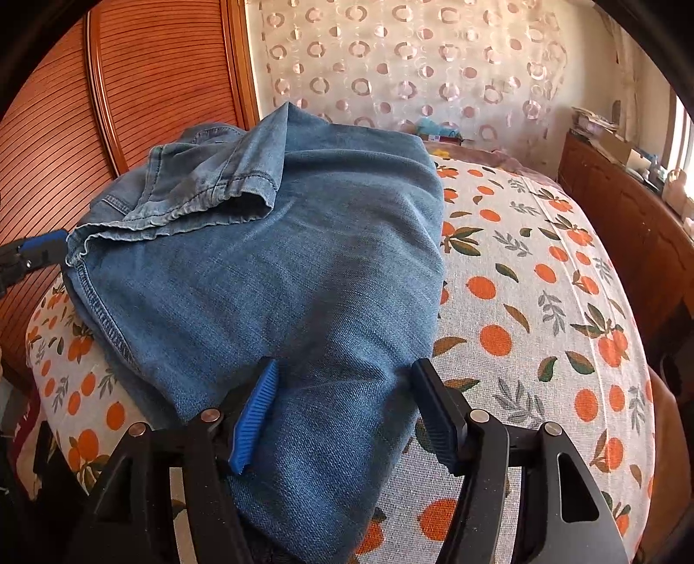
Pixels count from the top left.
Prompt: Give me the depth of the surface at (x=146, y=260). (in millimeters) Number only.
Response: 169

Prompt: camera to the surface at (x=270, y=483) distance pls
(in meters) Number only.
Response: 0.074

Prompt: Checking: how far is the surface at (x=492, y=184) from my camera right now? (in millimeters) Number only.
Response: 262

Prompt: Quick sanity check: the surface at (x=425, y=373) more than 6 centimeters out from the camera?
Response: yes

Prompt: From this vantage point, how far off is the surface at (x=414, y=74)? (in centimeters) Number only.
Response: 135.9

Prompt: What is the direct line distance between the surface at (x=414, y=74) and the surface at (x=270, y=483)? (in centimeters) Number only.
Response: 209.6

